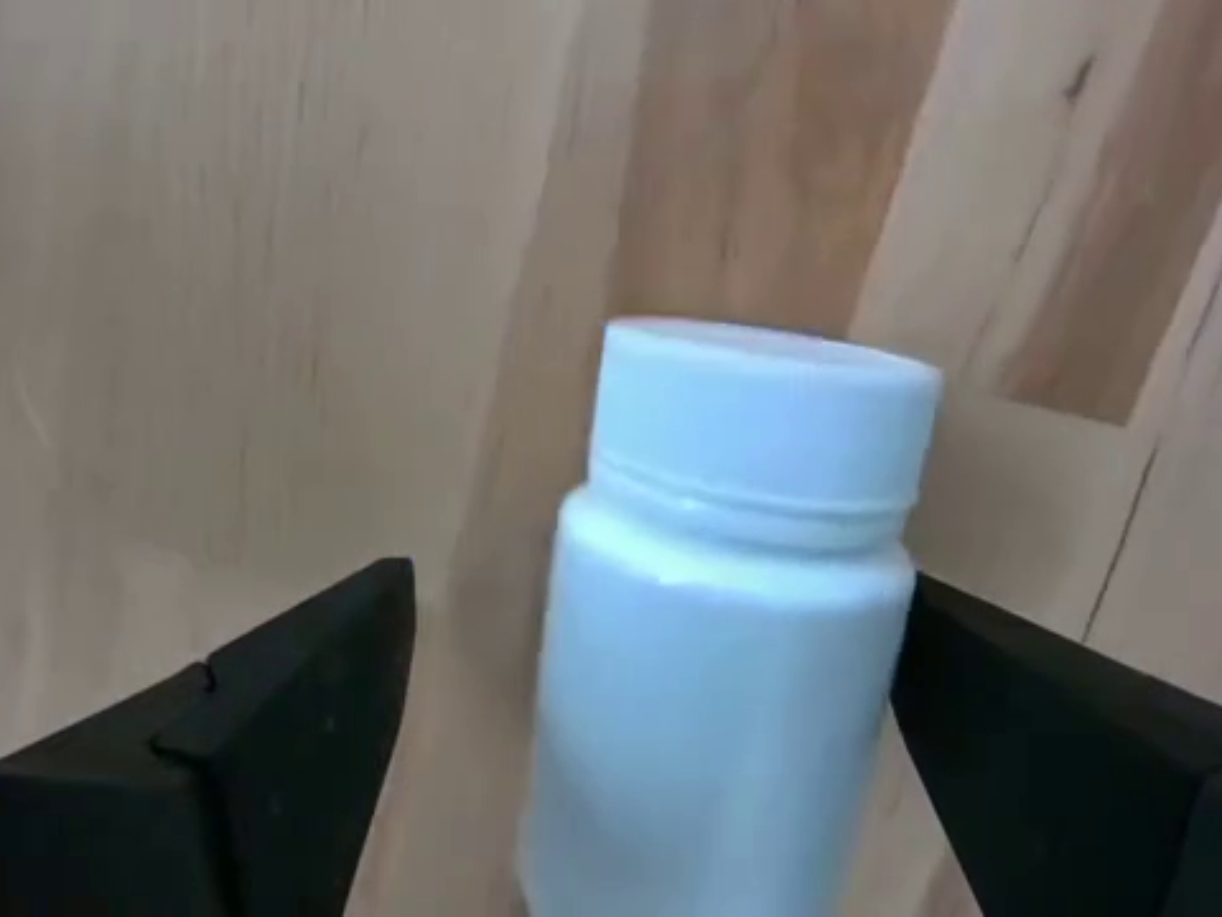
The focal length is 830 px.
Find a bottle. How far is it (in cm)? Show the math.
Pixel: (734, 574)
Edge pixels: (549, 608), (894, 656)
Size in pixels = √((894 - 549)² + (656 - 608)²) = 348 px
Actual size ≈ 3.8 cm
Distance = focal length × actual size / size in pixels = 830 × 3.8 / 348 = 9.1 cm
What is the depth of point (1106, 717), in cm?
6.8
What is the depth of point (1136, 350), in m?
0.122
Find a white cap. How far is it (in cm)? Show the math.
Pixel: (762, 419)
Edge pixels: (599, 393), (926, 443)
Size in pixels = √((926 - 599)² + (443 - 393)²) = 331 px
Actual size ≈ 3.5 cm
Distance = focal length × actual size / size in pixels = 830 × 3.5 / 331 = 8.8 cm
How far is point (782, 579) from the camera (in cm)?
8.3
